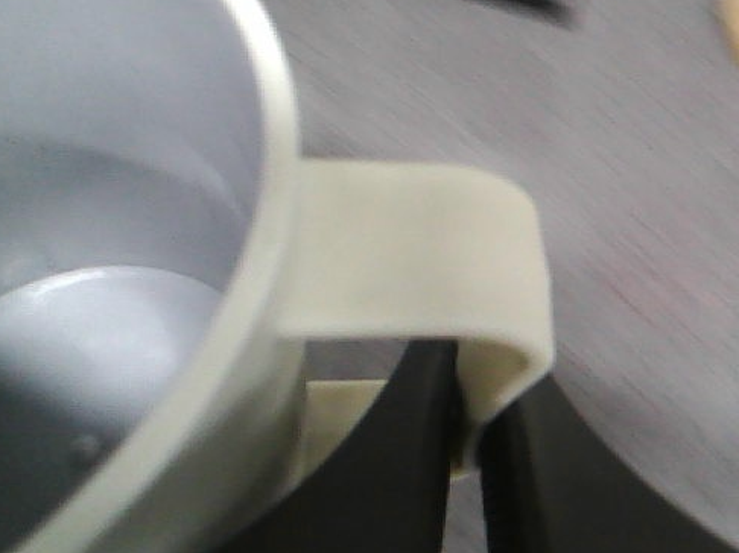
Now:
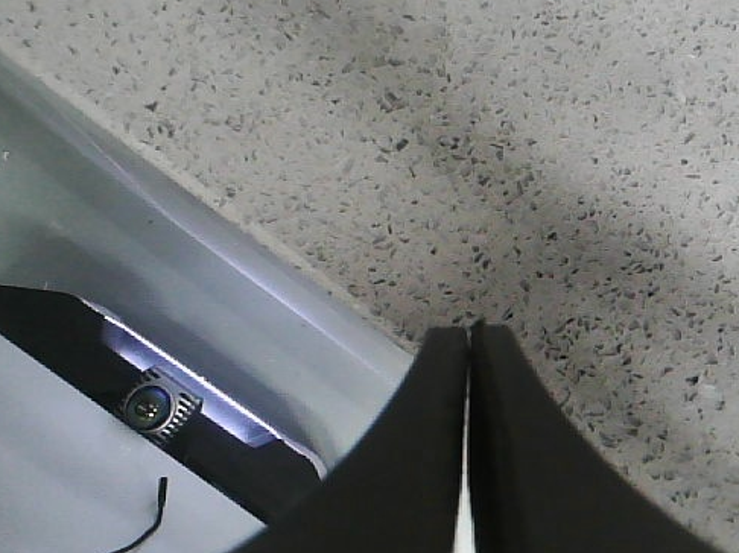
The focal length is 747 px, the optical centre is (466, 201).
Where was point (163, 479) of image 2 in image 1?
out of view
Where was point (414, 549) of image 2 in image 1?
on the gripper
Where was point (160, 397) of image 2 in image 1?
out of view
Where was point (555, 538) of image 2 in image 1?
on the gripper
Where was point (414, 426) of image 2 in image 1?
on the gripper
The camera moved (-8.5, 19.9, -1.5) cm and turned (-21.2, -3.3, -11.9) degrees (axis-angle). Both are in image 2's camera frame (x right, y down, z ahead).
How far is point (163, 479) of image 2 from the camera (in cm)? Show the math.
Match in image 1: out of view, so can't triangulate
Depth by eye: about 82.7 cm
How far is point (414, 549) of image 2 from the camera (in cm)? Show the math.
Match in image 1: it moves with the camera, so can't triangulate
Depth by eye: about 6.0 cm
